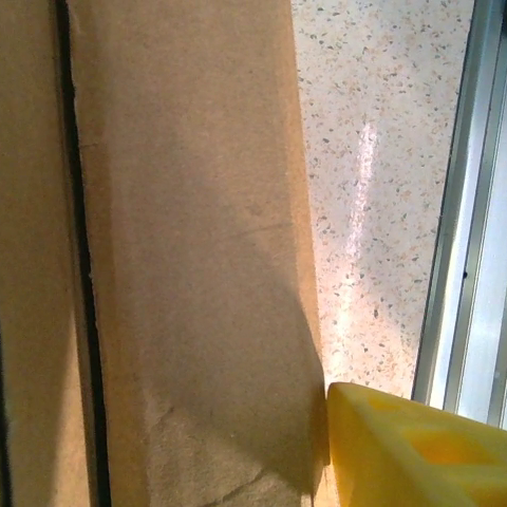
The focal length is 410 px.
- Verify: TCP axis passes within 2cm of the box at pixel (182, 232).
(1) Yes
(2) No
- 2
